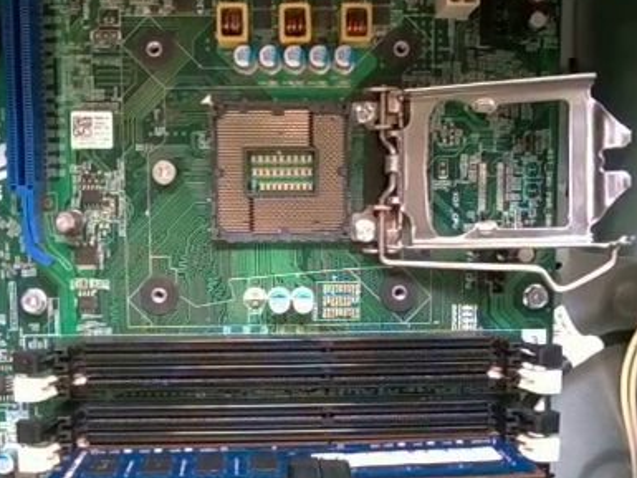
depth at pixel (522,406): 20.1 centimetres
camera-to-pixel (483,296) distance: 20.9 centimetres
distance from pixel (469,331) to pixel (522,406): 2.7 centimetres
pixel (498,353) observed depth: 20.3 centimetres
pixel (386,182) depth value: 20.4 centimetres
